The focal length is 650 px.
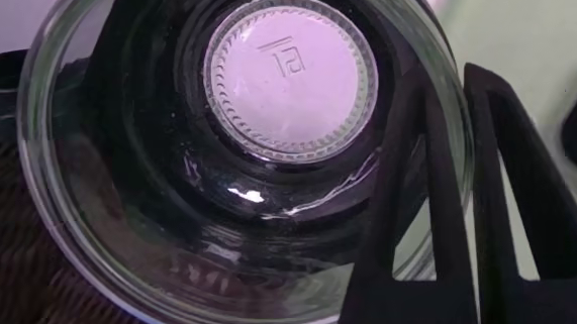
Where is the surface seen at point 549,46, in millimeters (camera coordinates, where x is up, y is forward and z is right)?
(49, 262, 111)

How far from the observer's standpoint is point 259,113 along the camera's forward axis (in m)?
0.128

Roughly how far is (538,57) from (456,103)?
18.8 centimetres

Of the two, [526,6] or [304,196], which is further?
[526,6]

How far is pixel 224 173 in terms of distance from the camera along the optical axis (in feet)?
0.431

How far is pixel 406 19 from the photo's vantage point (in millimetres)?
99

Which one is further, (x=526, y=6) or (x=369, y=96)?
(x=526, y=6)

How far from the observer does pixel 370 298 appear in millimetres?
62

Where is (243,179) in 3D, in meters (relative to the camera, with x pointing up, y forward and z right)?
(-0.003, 0.131, -0.008)

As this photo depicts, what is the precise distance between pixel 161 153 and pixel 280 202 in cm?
2.4

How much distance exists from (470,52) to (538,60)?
0.030 metres

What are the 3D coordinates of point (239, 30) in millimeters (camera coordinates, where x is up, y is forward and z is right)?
(25, 124, -9)

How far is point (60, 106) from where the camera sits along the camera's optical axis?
0.120 m

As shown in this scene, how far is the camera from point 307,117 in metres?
0.126

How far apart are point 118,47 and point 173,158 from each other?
0.92 inches

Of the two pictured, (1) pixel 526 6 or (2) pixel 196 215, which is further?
(1) pixel 526 6

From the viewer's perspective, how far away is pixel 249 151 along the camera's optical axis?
0.130 m

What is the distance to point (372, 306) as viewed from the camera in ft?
0.202

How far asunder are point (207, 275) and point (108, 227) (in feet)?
0.065

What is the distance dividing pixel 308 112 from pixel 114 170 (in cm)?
3.7

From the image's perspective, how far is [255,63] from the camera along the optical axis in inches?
4.97
